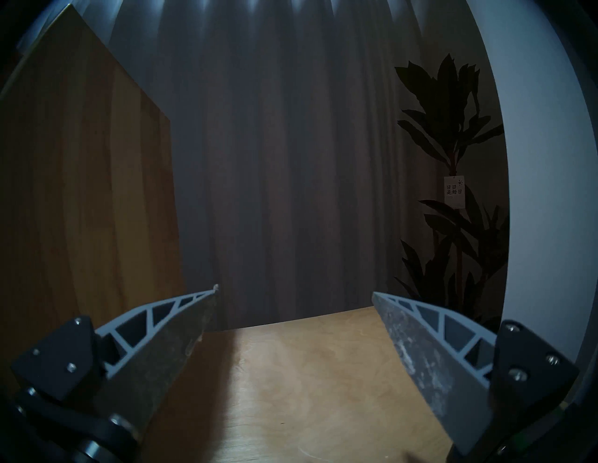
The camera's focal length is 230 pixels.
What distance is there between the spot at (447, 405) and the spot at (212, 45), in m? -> about 1.245 metres
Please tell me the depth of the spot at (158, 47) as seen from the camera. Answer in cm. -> about 81.3 centimetres
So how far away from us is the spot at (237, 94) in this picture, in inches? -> about 35.1 inches
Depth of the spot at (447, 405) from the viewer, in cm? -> about 5.5 centimetres
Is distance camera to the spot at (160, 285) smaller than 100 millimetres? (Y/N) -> N
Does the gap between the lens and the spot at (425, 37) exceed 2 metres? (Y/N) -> N
